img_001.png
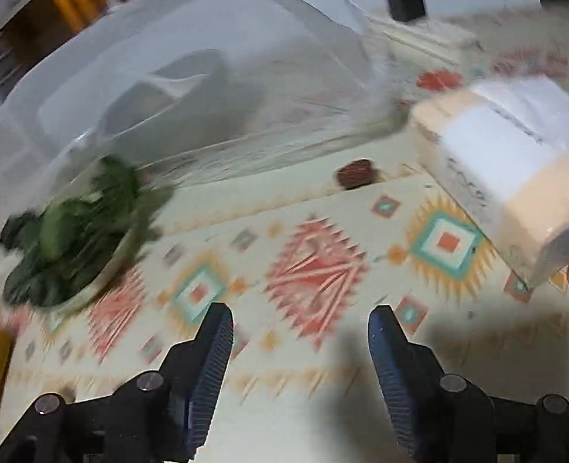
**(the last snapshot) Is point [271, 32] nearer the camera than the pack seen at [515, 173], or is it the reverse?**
the pack seen at [515, 173]

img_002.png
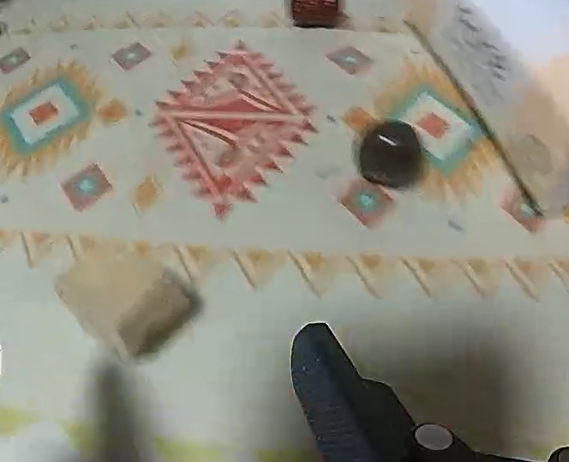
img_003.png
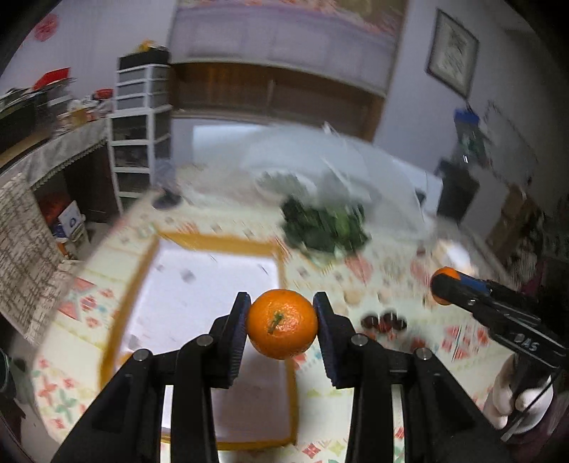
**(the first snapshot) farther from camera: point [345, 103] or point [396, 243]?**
point [345, 103]

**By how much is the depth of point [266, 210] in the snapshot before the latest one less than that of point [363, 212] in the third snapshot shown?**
294 mm

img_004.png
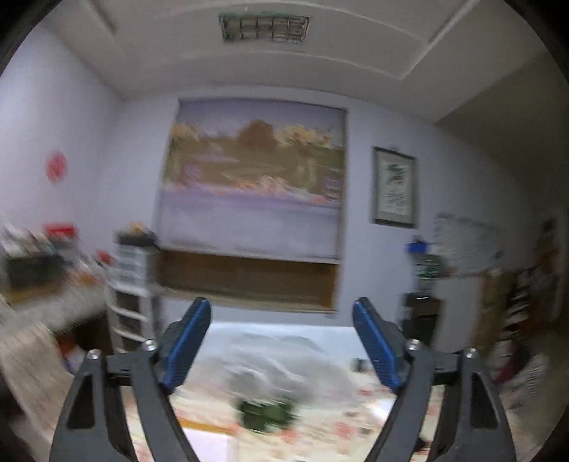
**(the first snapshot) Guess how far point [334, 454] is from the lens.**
164 mm

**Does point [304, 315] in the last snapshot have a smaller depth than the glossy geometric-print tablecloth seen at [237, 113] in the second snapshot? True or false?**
false

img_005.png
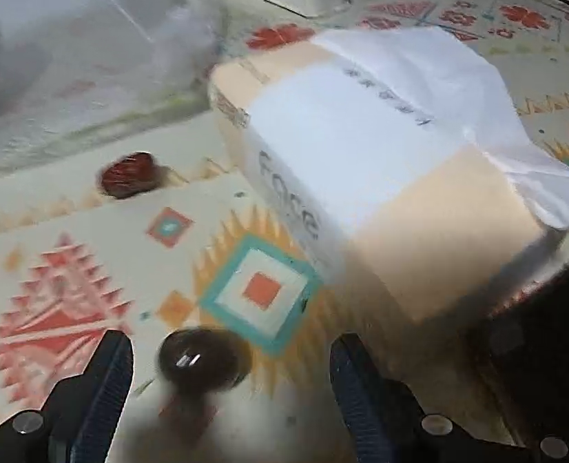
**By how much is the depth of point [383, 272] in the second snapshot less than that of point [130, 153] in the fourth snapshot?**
1401 mm

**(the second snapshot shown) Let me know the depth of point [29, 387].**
157 mm

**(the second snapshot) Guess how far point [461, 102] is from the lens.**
243 mm

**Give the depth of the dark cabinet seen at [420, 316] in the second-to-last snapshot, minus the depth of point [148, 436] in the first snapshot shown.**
1433 mm

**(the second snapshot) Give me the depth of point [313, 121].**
231 mm

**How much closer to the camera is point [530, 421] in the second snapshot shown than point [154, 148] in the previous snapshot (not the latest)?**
1449 mm

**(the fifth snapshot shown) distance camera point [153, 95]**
221 mm

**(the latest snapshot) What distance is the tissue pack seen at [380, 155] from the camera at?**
127 mm

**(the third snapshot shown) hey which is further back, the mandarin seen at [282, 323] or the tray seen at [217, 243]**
the tray

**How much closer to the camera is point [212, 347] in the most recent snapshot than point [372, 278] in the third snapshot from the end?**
292 mm

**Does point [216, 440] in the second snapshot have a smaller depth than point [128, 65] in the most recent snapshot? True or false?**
true

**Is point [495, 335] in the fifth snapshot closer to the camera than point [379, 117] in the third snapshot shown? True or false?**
true

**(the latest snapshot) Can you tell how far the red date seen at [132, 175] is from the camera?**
200 mm

